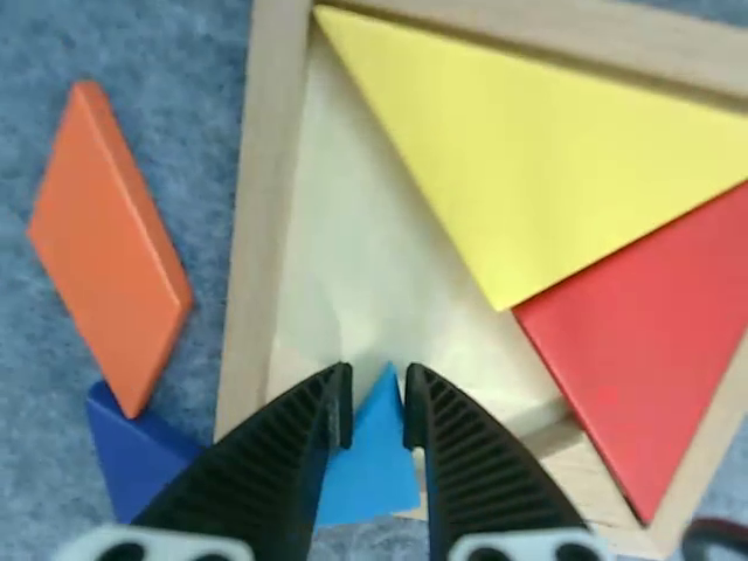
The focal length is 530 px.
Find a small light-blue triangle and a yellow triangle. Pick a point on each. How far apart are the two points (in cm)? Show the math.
Small light-blue triangle: pixel (369, 482), depth ≈ 12.0 cm
Yellow triangle: pixel (546, 166), depth ≈ 10.1 cm
Difference in the image plane ≈ 7.6 cm
Depth difference = 12.0 − 10.1 = 1.9 cm
Straight-line distance = √(difference in the image plane² + depth difference²) = √(7.6² + 1.9²) = 7.8 cm
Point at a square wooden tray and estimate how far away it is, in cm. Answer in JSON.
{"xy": [278, 338], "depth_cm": 12.4}
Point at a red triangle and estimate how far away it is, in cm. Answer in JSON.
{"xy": [637, 336], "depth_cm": 11.3}
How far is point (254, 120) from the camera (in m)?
0.101
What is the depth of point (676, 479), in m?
0.128
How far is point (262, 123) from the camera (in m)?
0.101
